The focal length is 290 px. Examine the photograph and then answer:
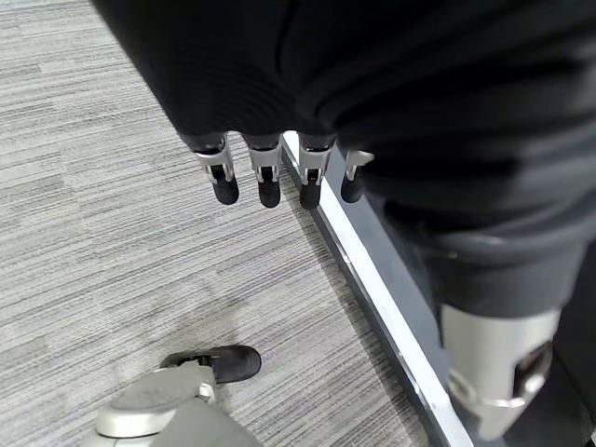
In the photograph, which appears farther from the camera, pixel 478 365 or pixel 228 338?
pixel 228 338

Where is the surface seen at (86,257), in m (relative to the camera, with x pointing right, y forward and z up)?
(-0.425, 0.564, -0.031)

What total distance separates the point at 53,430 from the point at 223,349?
294 millimetres

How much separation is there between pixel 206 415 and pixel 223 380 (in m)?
0.273

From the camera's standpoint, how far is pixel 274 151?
0.148 m

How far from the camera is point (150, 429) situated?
271mm

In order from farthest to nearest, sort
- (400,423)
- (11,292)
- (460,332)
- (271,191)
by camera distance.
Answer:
(400,423)
(11,292)
(271,191)
(460,332)

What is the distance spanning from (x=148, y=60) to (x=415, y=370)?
0.576 meters

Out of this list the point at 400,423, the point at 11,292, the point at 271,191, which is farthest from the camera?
the point at 400,423

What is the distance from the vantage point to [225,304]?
60.3cm

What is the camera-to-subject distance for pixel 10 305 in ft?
1.672

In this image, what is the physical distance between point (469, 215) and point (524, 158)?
0.012 m

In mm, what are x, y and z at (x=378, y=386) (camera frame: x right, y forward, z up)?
(165, 641, -322)

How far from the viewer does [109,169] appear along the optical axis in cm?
62.0

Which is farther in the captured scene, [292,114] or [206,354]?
[206,354]

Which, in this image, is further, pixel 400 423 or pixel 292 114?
pixel 400 423

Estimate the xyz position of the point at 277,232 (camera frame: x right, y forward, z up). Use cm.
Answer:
(-6.2, 67.9, 2.1)

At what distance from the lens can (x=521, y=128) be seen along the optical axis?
0.133 feet

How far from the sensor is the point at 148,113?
2.230 ft

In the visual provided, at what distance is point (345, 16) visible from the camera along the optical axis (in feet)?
0.145

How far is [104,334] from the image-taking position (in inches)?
21.04

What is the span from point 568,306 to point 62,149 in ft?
3.402

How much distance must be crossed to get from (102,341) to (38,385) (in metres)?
0.114
